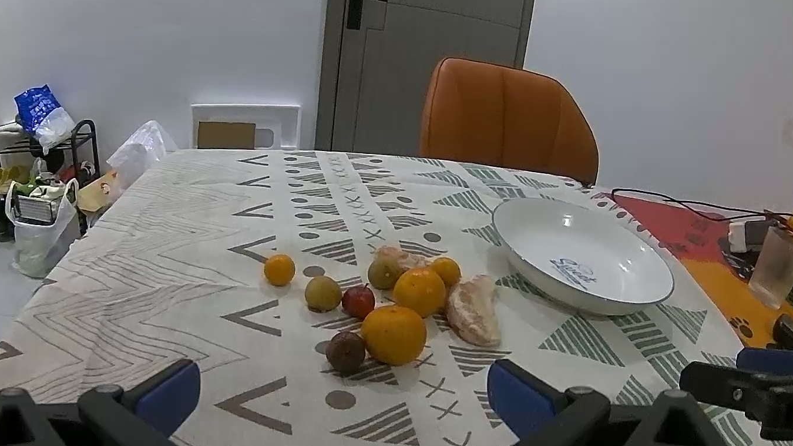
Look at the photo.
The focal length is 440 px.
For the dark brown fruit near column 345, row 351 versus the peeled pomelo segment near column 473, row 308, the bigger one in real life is the peeled pomelo segment.
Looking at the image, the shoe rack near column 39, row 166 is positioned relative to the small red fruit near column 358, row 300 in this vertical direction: up.
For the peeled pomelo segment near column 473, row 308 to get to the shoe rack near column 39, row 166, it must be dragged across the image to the left.
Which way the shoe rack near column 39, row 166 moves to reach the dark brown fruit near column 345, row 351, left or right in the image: right.
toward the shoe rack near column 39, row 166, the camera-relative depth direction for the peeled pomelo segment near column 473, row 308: farther
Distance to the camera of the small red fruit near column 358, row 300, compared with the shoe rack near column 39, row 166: closer.
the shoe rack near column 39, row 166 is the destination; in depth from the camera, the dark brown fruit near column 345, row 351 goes farther
